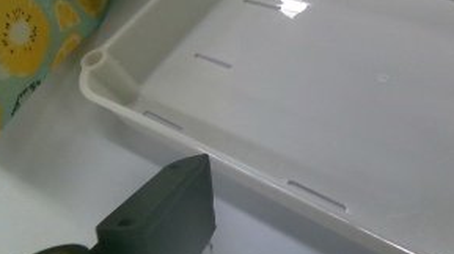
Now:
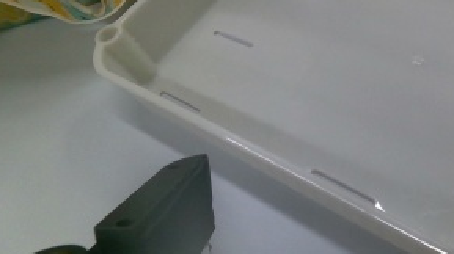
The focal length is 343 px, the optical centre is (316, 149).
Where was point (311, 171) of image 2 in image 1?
[287, 182]
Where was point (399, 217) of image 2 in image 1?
[368, 221]
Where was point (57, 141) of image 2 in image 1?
[43, 161]
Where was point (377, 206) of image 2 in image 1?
[347, 211]
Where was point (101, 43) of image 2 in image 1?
[87, 67]
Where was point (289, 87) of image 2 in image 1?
[266, 104]
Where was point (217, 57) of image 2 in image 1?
[198, 77]
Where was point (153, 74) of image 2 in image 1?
[136, 95]
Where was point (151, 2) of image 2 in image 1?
[135, 28]
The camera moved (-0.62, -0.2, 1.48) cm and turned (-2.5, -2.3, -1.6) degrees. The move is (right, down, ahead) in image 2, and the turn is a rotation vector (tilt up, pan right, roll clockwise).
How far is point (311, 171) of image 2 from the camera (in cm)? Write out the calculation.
In image 1: (287, 182)
Lens distortion: small
With the camera's turn undone = (287, 182) rotated by (2.5, 2.3, 1.6) degrees = (300, 166)
Shift in x = 300 − 311 = -11 px
Pixels from centre = 300 − 316 = -16 px
Depth = (focal length × move right − pixels from centre × move ahead) ÷ shift = (343 × (-0.62) − (-16) × 1.48) ÷ (-11) = (-212.66 − (-23.68)) ÷ (-11) = -188.98 ÷ (-11) = 17.2 cm
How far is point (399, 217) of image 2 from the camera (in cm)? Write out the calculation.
In image 1: (368, 221)
Lens distortion: small
With the camera's turn undone = (368, 221) rotated by (2.5, 2.3, 1.6) degrees = (380, 208)
Shift in x = 380 − 399 = -19 px
Pixels from centre = 380 − 316 = 64 px
Depth = (focal length × move right − pixels from centre × move ahead) ÷ shift = (343 × (-0.62) − 64 × 1.48) ÷ (-19) = (-212.66 − 94.72) ÷ (-19) = -307.38 ÷ (-19) = 16.2 cm
